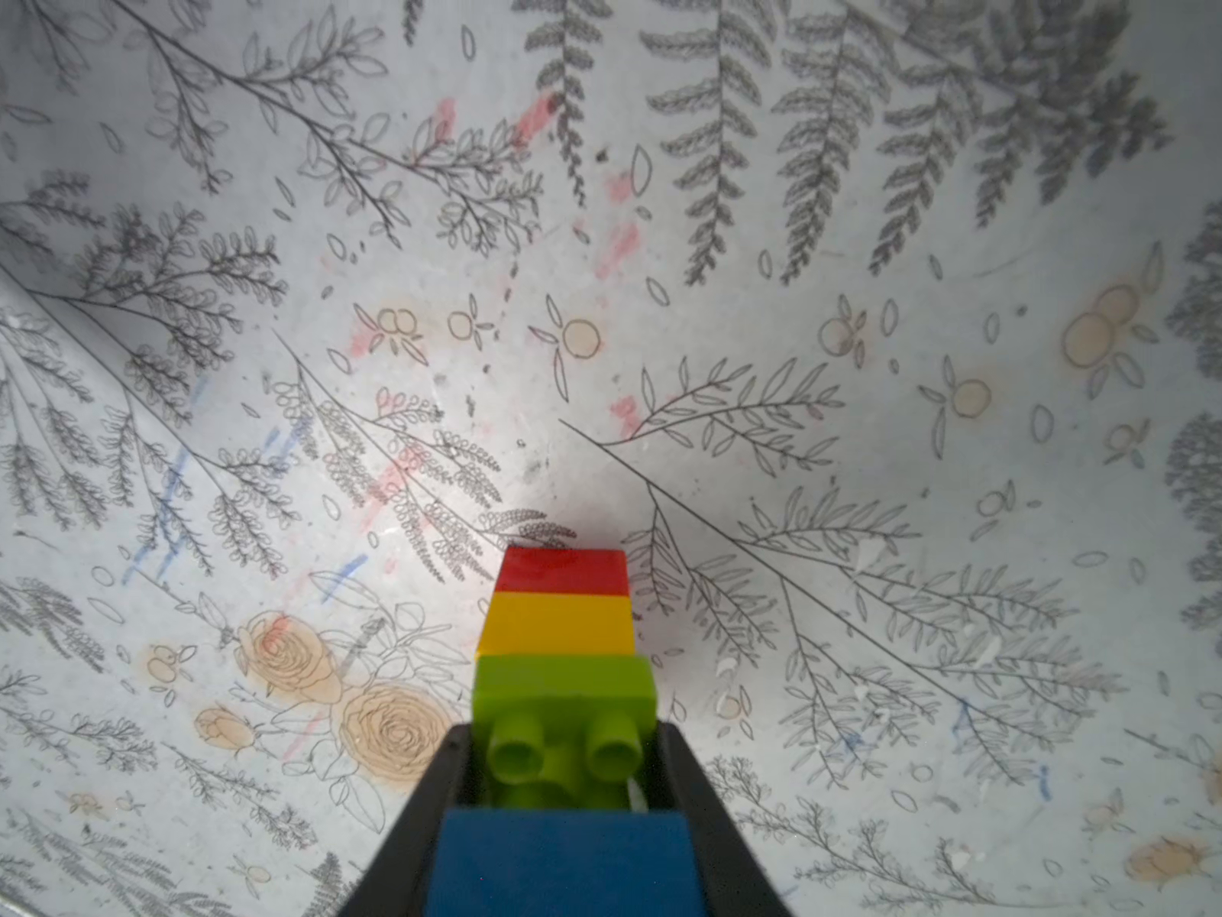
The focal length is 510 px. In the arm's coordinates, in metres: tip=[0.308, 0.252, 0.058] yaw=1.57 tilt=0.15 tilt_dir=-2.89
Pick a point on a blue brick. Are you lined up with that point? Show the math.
Blue brick: pixel (563, 861)
Spot straight below the gripper: (565, 751)
Error right in the picture ≈ 0.001 m
Error up in the picture ≈ 0.014 m, after correcting for the viewing angle (in raw pixels, the point is below the landing spot)
Picture right, in the arm's axes = (cos(yaw), sin(yaw)) = (cos(1.57), sin(1.57)) = (0.001, 1.000)
Picture up, in the arm's axes = (-sin(yaw), cos(yaw)) = (-1.000, 0.001)
Move = error right * picture right + error up * picture up = 0.001 * (0.001, 1.000) + 0.014 * (-1.000, 0.001) = (-0.014, 0.001) m
Target = tip + move = (0.308, 0.252) + (-0.014, 0.001) = (0.294, 0.253) m
Distance to move = sqrt((-0.014)^2 + 0.001^2) = 0.014 m
Lined up (within 0.02 m)? 0.014 < 0.02, so yes
